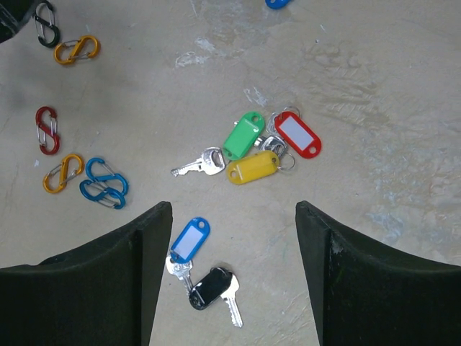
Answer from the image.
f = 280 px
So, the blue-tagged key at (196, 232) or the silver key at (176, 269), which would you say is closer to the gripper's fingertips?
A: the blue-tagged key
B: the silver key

A

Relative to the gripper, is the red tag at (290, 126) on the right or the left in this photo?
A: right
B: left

A

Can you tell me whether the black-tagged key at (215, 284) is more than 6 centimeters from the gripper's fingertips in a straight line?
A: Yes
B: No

A

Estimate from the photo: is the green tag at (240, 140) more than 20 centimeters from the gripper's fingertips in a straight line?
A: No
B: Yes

A

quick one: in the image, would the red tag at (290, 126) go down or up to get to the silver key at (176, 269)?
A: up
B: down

B

